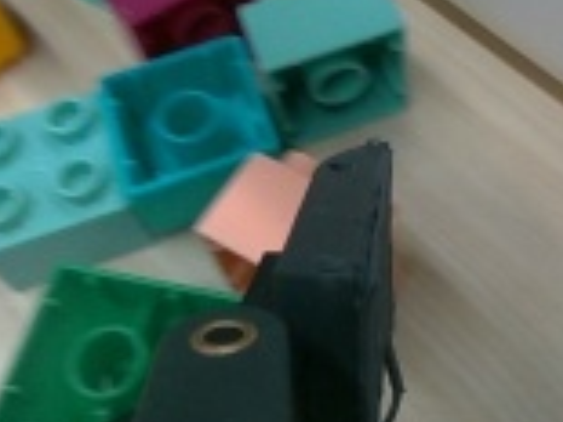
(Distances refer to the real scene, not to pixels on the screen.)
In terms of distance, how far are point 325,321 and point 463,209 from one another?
10.8cm

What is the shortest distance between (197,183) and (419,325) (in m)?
0.06

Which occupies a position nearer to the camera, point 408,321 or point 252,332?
point 252,332

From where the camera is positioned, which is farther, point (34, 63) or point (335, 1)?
point (34, 63)

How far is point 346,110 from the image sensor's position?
0.19 metres

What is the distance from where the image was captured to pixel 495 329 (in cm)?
16.2

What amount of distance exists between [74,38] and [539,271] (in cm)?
13.4

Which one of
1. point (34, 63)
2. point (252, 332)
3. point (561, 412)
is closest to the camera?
point (252, 332)

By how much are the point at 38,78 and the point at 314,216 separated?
0.15 meters

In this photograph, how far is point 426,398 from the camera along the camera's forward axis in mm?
159

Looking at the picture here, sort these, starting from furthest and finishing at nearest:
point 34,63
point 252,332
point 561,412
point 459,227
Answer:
point 34,63 → point 459,227 → point 561,412 → point 252,332

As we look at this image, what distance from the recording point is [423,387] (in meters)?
0.16

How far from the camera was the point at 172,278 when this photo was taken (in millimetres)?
181

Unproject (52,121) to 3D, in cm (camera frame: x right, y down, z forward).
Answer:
(-4.7, -1.9, 17.8)

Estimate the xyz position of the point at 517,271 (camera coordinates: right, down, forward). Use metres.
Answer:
(0.051, 0.013, 0.167)

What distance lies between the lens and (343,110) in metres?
0.19

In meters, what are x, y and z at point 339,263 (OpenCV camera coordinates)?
(0.006, 0.005, 0.075)

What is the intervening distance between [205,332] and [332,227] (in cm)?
1.7

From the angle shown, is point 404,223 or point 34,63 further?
point 34,63

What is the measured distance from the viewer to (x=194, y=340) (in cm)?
7.2

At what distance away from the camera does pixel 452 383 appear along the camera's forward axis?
0.522 ft

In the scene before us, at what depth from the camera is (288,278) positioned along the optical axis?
0.243ft

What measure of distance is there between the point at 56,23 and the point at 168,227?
75 millimetres
